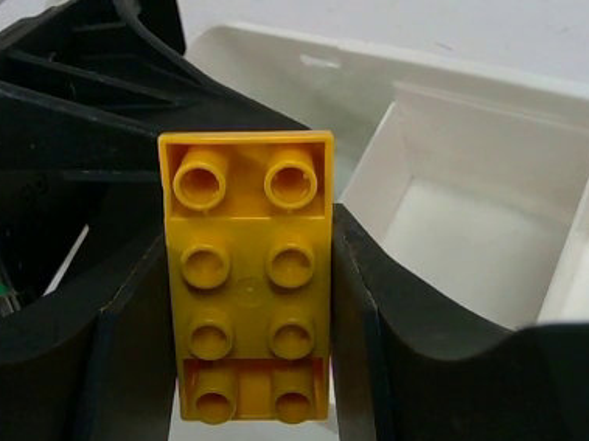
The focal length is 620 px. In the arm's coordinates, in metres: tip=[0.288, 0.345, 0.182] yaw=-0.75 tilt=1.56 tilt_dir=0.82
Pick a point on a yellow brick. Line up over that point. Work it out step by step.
Yellow brick: pixel (249, 194)
Spot straight below the gripper: (382, 405)
Offset right in the image: about 0.009 m (as if seen from straight overhead; perspective puts the point's pixel left of the landing spot)
Offset up in the image: about -0.014 m (as if seen from straight overhead; perspective puts the point's pixel above the landing spot)
Image right, in the arm's axes = (cos(yaw), sin(yaw)) = (cos(-0.75), sin(-0.75)) = (0.732, -0.682)
Image up, in the arm's axes = (-sin(yaw), cos(yaw)) = (0.682, 0.732)
Move = offset right * image right + offset up * image up = 0.009 * (0.732, -0.682) + (-0.014) * (0.682, 0.732) = (-0.003, -0.016) m
Target = tip + move = (0.288, 0.345) + (-0.003, -0.016) = (0.285, 0.329) m
Distance to move = sqrt((-0.003)^2 + (-0.016)^2) = 0.016 m
Already lined up (within 0.02 m)? 0.016 < 0.02, so yes
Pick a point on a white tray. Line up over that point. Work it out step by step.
White tray: pixel (546, 199)
Spot straight below the gripper: (382, 405)
Offset right in the image: about 0.087 m
Offset up in the image: about 0.074 m
Image right, in the arm's axes = (cos(yaw), sin(yaw)) = (cos(-0.75), sin(-0.75)) = (0.732, -0.682)
Image up, in the arm's axes = (-sin(yaw), cos(yaw)) = (0.682, 0.732)
Move = offset right * image right + offset up * image up = 0.087 * (0.732, -0.682) + 0.074 * (0.682, 0.732) = (0.114, -0.005) m
Target = tip + move = (0.288, 0.345) + (0.114, -0.005) = (0.402, 0.340) m
Distance to move = sqrt(0.114^2 + (-0.005)^2) = 0.114 m
Already lined up (within 0.02 m)? 0.114 >= 0.02, so no
